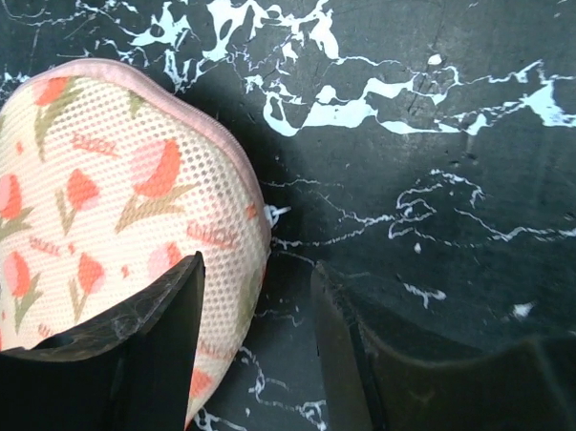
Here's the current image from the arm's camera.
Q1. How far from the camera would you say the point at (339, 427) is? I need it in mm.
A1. The depth is 98 millimetres.

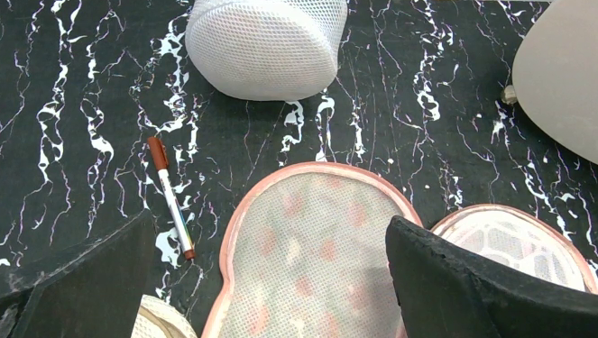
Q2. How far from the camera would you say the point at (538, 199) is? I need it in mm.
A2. The depth is 452 millimetres.

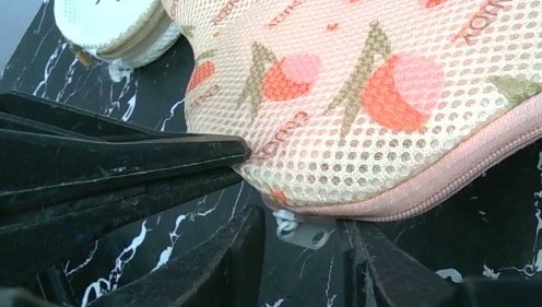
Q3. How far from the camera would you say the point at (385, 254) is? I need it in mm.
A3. The depth is 97 millimetres.

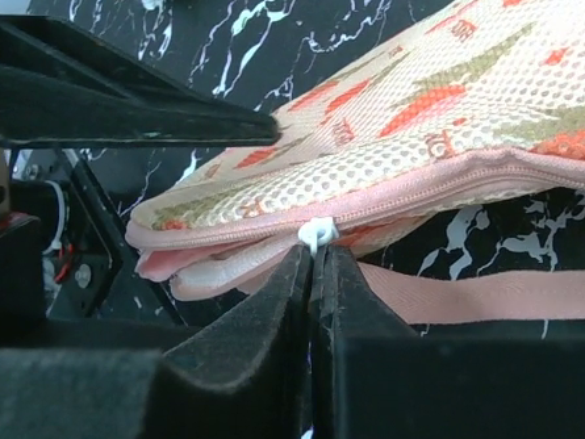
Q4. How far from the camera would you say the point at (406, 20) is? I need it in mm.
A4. The depth is 292 millimetres.

